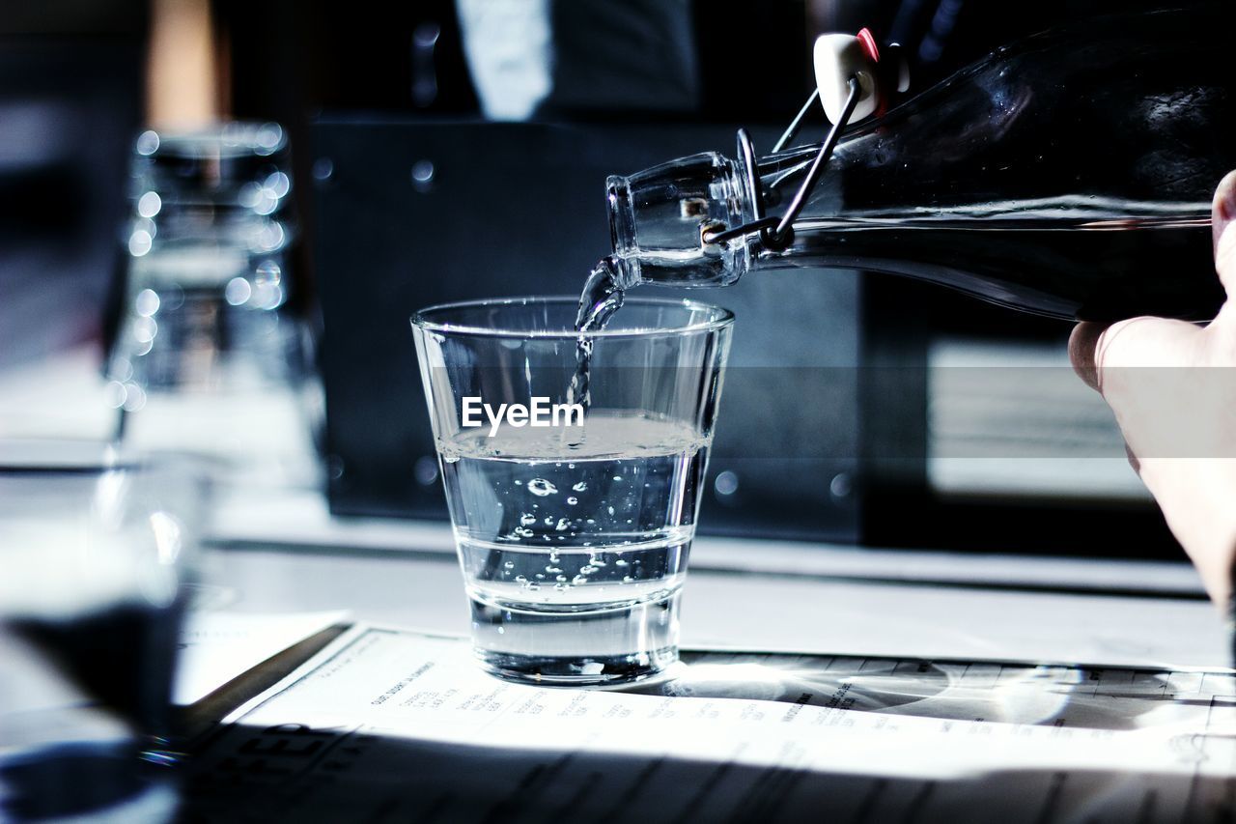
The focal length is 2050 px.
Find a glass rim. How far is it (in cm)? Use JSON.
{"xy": [570, 334], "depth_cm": 51.8}
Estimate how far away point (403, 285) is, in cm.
71.4
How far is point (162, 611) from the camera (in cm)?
51.3
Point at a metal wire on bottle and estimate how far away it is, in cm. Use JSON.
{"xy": [785, 223], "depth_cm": 50.8}
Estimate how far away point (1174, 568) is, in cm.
65.8
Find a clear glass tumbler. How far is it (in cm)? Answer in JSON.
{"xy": [572, 475], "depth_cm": 52.3}
